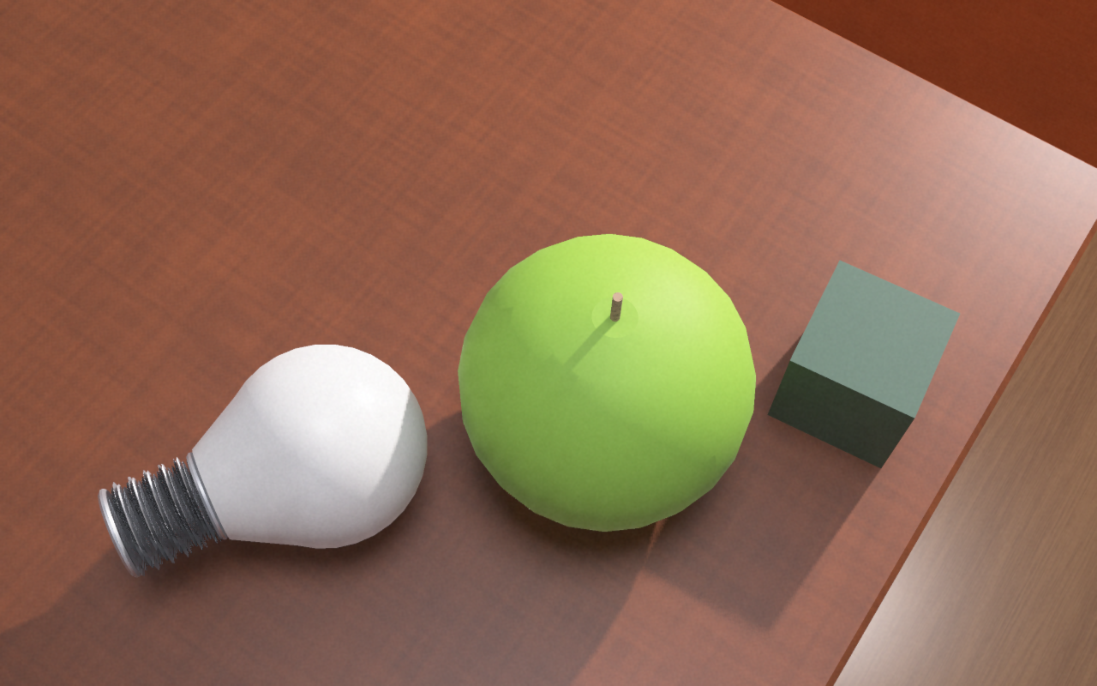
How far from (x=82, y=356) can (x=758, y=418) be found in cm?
20.5

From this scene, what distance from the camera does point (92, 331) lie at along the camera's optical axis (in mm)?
398

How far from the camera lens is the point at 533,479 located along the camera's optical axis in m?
0.327

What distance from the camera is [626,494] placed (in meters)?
0.324

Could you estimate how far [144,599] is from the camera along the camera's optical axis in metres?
0.360

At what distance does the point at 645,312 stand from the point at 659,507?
0.166 feet

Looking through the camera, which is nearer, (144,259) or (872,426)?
(872,426)

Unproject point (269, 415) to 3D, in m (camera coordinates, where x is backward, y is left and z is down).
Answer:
(-0.329, 0.071, 0.018)

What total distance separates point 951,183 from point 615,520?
0.590ft

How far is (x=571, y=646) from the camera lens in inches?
14.04

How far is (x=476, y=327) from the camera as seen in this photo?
339 mm

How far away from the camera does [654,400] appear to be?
315 millimetres

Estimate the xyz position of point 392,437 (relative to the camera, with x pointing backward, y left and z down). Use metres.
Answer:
(-0.334, 0.040, 0.024)

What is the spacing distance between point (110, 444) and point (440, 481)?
0.321ft

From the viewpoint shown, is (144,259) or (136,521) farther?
(144,259)

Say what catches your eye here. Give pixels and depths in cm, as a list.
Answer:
- bulb (283, 463): 32.6 cm

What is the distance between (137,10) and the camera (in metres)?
0.456
